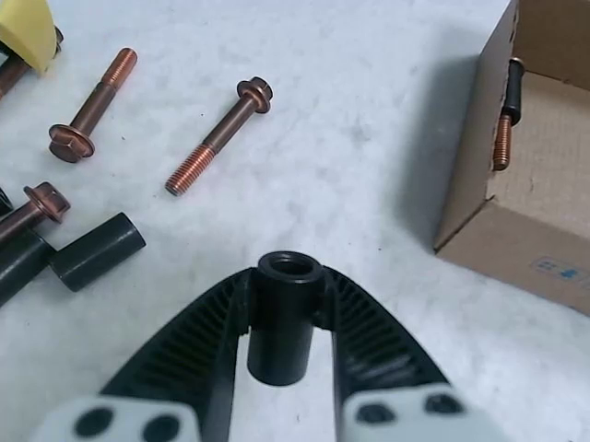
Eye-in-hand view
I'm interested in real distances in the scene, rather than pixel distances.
Prompt: Measure the straight-line distance from the spot at column 40, row 52 to the spot at column 130, row 329.
Response: Roughly 5.6 inches.

Prompt: Quick one: depth of the spot at column 133, row 299?
Response: Roughly 6.9 inches.

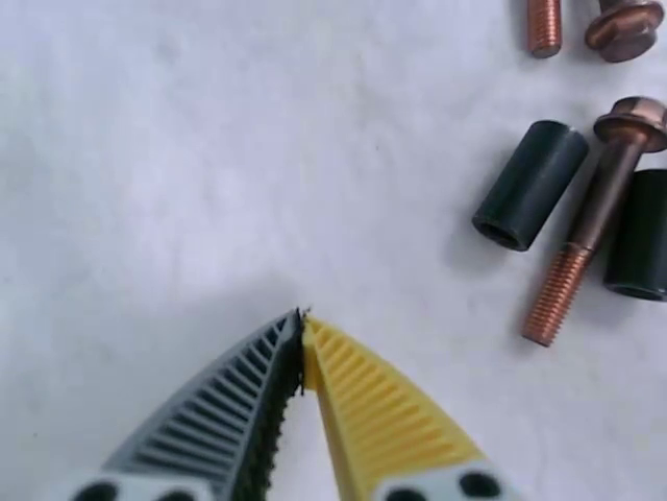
Prompt: Measure the straight-line distance from the spot at column 189, row 140 to the spot at column 401, row 480.
Response: Roughly 4.7 inches.

Prompt: Quick one: depth of the spot at column 312, row 210?
Response: Roughly 5.8 inches.

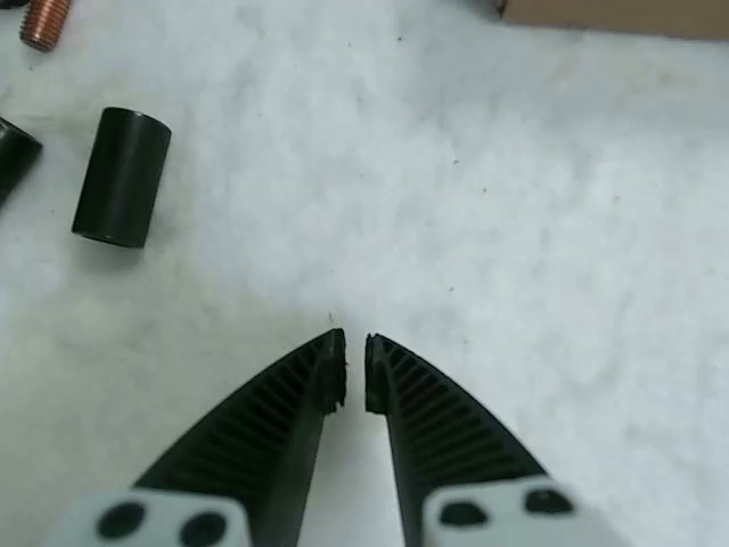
Prompt: Measure the straight-line distance from the spot at column 104, row 305 to the spot at column 542, row 35.
Response: Roughly 6.6 inches.

Prompt: Quick one: depth of the spot at column 596, row 74?
Response: Roughly 6.8 inches.

